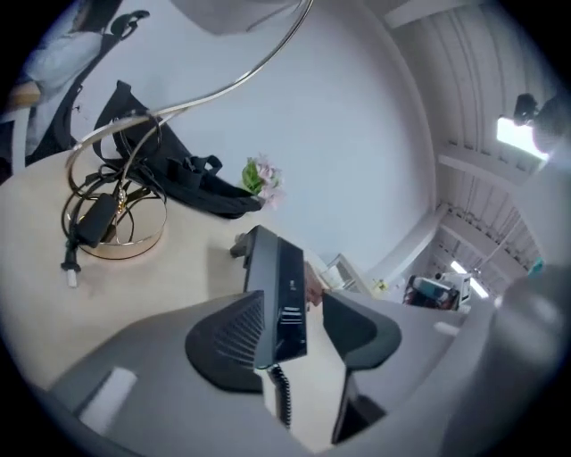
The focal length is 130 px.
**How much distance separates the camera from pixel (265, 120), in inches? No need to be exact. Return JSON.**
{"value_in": 30}

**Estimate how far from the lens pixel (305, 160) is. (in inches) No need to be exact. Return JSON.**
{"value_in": 39}

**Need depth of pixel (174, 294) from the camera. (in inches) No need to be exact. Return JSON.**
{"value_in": 5}

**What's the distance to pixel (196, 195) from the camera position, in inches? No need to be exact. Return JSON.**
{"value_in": 10}

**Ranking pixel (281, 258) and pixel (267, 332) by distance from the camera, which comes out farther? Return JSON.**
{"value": "pixel (281, 258)"}

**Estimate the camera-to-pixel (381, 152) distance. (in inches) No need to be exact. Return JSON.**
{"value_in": 42}

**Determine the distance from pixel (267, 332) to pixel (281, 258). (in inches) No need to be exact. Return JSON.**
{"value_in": 4}

